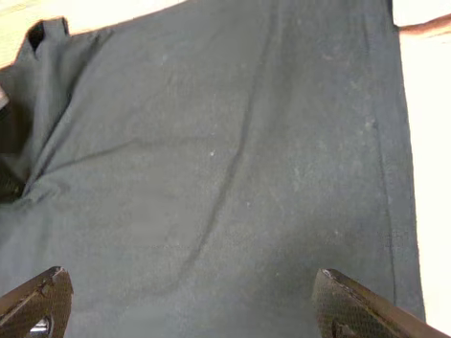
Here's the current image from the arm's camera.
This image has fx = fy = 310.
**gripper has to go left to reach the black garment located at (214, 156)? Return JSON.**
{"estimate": false}

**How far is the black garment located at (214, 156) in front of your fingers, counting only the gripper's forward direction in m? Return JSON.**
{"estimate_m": 0.206}

